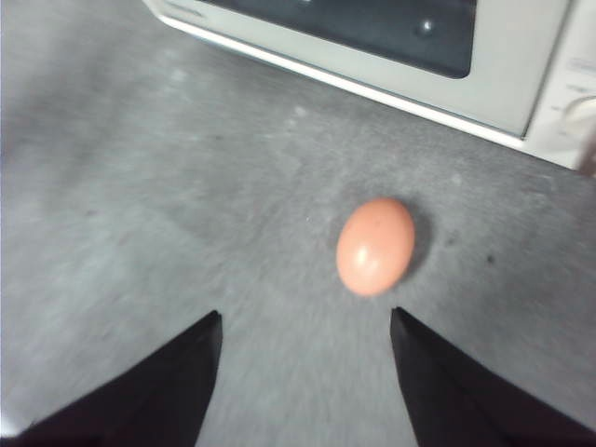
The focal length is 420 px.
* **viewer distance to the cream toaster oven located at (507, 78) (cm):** 19
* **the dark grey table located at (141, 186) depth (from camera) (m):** 0.34
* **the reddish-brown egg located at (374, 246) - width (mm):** 45
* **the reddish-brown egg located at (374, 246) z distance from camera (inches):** 9
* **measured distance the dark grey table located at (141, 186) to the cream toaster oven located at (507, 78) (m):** 0.27
